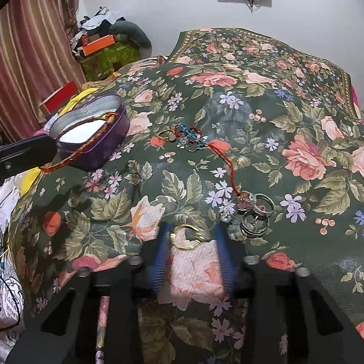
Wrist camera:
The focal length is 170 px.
Check which of the point at (193, 301) and the point at (143, 229) is farther from the camera.
the point at (143, 229)
Is the point at (174, 132) at less than 10 cm from the camera? Write 1 for yes and 0 for no.
0
The point at (197, 108) closer than the point at (153, 223)? Write 1 for yes and 0 for no.
0
What's the camera depth reading for the point at (104, 160) in cm?
around 16.5 cm
Estimate the true distance between the point at (153, 223) and the point at (104, 160). (in cm)
around 8.7 cm
